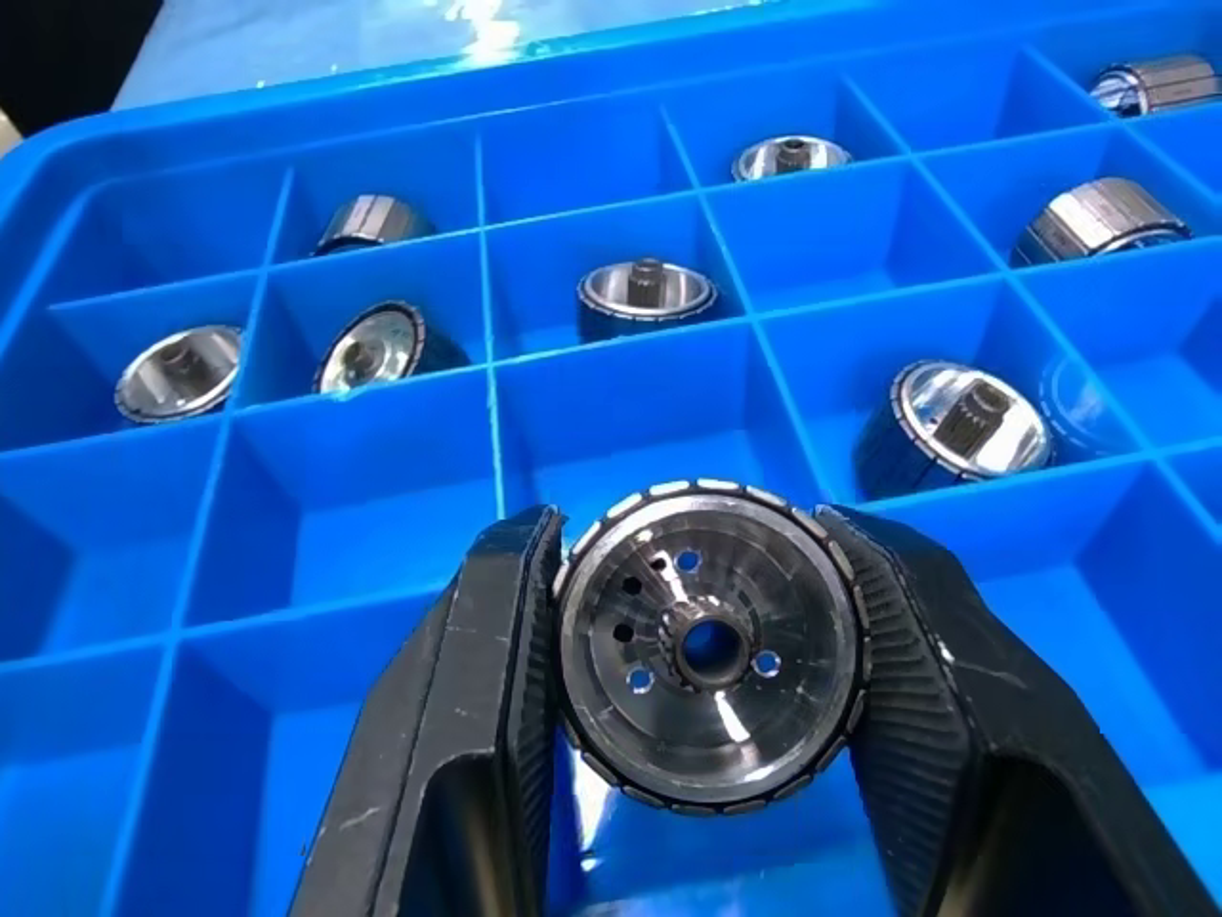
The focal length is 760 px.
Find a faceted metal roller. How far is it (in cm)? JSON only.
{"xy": [715, 644], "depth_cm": 8.4}
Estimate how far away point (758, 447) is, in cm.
15.8
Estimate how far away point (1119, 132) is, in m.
0.17
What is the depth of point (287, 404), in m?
0.14
